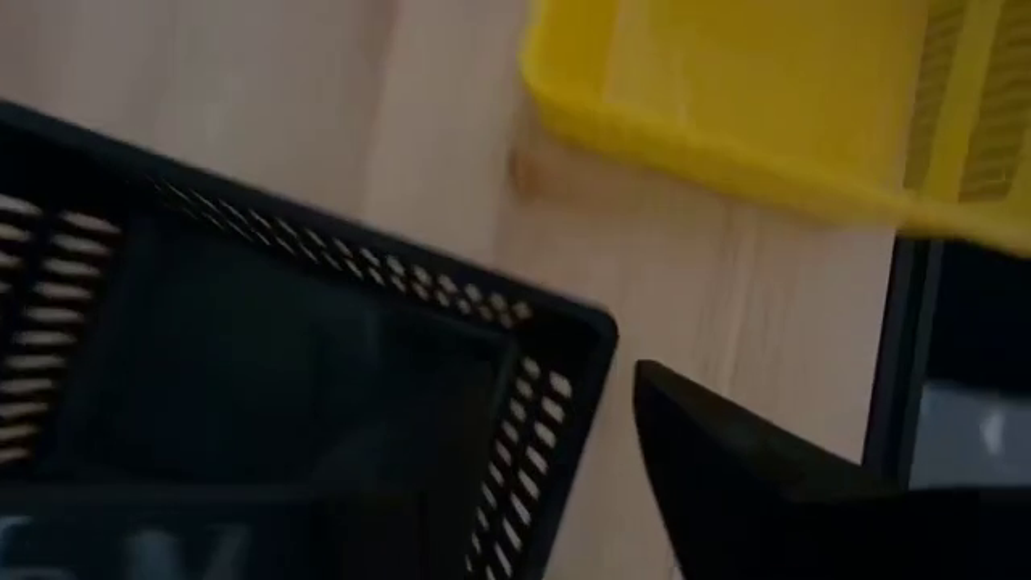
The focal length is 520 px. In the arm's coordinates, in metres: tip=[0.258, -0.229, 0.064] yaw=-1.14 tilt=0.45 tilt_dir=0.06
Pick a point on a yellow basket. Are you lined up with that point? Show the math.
Yellow basket: at (832, 107)
Spot straight below the gripper: (521, 367)
Error right in the picture ≈ 0.124 m
Error up in the picture ≈ 0.098 m
Picture right, in the arm's axes = (cos(yaw), sin(yaw)) = (cos(-1.14), sin(-1.14)) = (0.418, -0.909)
Picture up, in the arm's axes = (-sin(yaw), cos(yaw)) = (0.909, 0.418)
Move = error right * picture right + error up * picture up = 0.124 * (0.418, -0.909) + 0.098 * (0.909, 0.418) = (0.141, -0.072) m
Goal = tip + move = (0.258, -0.229) + (0.141, -0.072) = (0.399, -0.301) m
Distance to move = sqrt(0.141^2 + (-0.072)^2) = 0.158 m
Lined up (within 0.02 m)? 0.158 >= 0.02, so no
